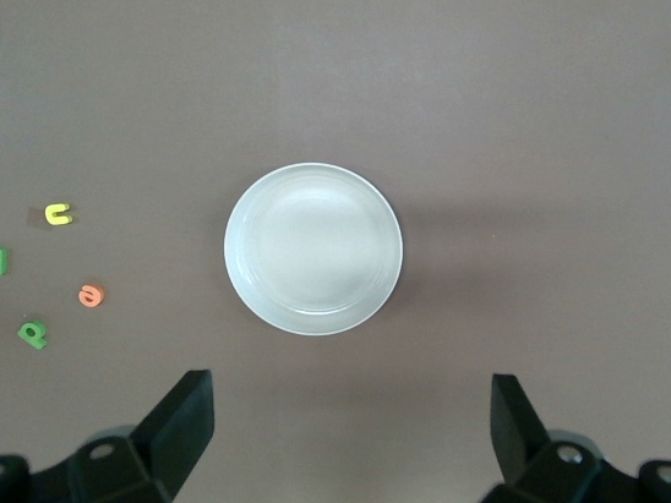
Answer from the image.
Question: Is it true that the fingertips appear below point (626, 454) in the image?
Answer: no

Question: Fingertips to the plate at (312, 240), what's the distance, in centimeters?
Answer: 39.1

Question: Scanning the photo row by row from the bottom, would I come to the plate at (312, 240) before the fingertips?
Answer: no

